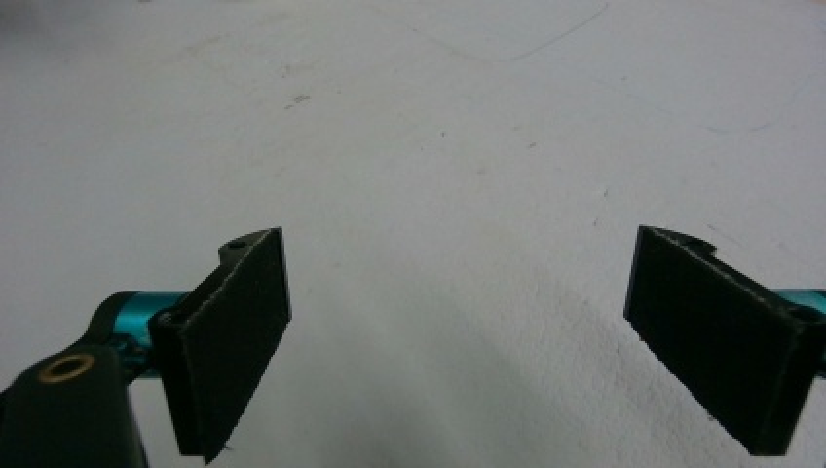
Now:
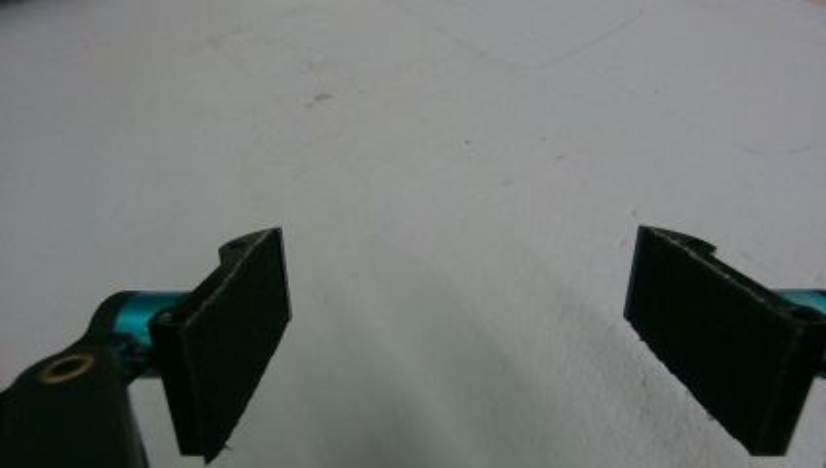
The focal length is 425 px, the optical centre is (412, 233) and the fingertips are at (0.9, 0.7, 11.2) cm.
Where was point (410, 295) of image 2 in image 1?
[391, 282]
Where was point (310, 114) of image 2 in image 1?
[289, 115]
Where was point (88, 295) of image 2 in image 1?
[79, 296]
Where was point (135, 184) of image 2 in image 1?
[120, 189]
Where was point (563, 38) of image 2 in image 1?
[534, 32]
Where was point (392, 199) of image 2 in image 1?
[371, 192]
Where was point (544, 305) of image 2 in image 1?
[521, 284]
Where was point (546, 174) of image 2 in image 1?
[520, 161]
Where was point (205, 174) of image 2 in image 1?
[188, 177]
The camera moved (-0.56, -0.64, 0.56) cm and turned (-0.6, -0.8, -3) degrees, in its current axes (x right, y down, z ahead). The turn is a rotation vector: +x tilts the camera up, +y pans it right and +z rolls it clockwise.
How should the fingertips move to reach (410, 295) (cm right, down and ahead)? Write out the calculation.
Same point in image 1: (391, 282)
Lens distortion: small
Without the rotation = (391, 282) rotated by (0.6, 0.8, 3) degrees = (395, 276)
Parallax in y = 276 - 295 = -19 px
Pixels from centre = 276 - 233 = 43 px
Depth = (focal length * move down - pixels from centre * move ahead) / parallax = (425 * (-0.64) - 43 * 0.56) / (-19) = (-272 - 24.08) / (-19) = -296.08 / (-19) = 15.6 cm
Right of the camera = (x - centre x) * depth / focal length = (410 - 412) * 15.6 / 425 = -0.1 cm
Down from the camera = (y - centre y) * depth / focal length = (295 - 233) * 15.6 / 425 = 2.3 cm
Offset = (right, down, depth) - fingertips = (-0.1, 2.3, 15.6) - (0.9, 0.7, 11.2) = (-1.0, 1.6, 4.4) cm
Would the fingertips close on that exact spot? no
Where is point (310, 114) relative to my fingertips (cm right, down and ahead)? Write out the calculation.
Same point in image 1: (289, 115)
Lens distortion: small
Without the rotation = (289, 115) rotated by (0.6, 0.8, 3) degrees = (301, 105)
Parallax in x = 301 - 310 = -9 px, too small to triangulate
Estimated depth ~ 21.9 cm
Right of the camera = (x - centre x) * depth / focal length = (310 - 412) * 21.9 / 425 = -5.3 cm
Down from the camera = (y - centre y) * depth / focal length = (114 - 233) * 21.9 / 425 = -6.1 cm
Offset = (right, down, depth) - fingertips = (-5.3, -6.1, 21.9) - (0.9, 0.7, 11.2) = (-6.2, -6.8, 10.7) cm
Would the fingertips close on that exact spot? no
